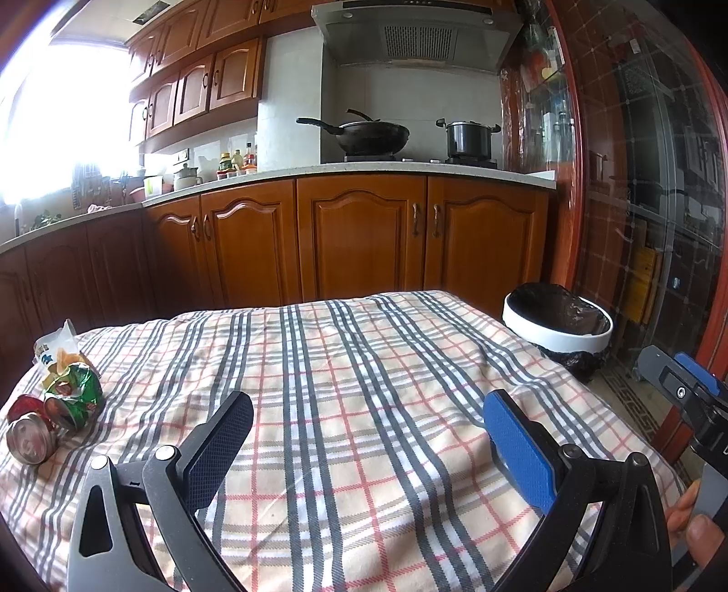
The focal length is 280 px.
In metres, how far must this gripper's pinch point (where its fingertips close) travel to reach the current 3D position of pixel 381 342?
0.20

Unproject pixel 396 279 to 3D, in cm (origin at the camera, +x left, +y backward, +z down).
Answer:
(-9.2, -97.8, -11.8)

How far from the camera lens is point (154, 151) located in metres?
1.29

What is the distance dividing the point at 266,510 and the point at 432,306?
0.35 m

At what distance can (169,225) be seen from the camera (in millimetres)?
984

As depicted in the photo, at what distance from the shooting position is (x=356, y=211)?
0.91 meters

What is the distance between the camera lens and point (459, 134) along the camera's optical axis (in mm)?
972

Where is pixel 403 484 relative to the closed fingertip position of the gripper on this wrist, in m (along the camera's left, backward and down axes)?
(-0.023, -0.031, 0.076)

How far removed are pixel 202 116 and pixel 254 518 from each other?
5.774 feet

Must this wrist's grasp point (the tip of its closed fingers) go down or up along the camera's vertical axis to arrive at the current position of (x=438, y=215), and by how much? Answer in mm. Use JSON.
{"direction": "up", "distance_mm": 360}

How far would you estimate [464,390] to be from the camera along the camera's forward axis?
249 mm

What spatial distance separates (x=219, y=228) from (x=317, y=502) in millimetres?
1069

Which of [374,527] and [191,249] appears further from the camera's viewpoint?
[191,249]

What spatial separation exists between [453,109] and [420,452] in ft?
5.02

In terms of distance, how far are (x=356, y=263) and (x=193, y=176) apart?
1295 mm

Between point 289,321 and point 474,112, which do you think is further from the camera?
point 474,112

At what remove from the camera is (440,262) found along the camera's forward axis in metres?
0.95

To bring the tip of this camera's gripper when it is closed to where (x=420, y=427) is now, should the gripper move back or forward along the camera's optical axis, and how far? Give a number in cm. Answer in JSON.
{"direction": "forward", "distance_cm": 8.1}

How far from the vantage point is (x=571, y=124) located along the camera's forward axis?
2.227 feet

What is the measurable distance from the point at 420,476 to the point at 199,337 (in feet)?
1.07

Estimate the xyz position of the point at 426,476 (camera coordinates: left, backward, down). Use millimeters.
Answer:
(-38, -167, 108)

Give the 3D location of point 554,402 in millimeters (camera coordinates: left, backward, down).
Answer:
(-170, -213, 81)

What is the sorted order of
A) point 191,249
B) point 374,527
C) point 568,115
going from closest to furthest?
point 374,527, point 568,115, point 191,249

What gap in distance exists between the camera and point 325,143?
1.12 m

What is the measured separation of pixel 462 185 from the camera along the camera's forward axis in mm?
848

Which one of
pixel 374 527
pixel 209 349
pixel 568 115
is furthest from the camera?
pixel 568 115

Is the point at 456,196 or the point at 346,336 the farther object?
the point at 456,196
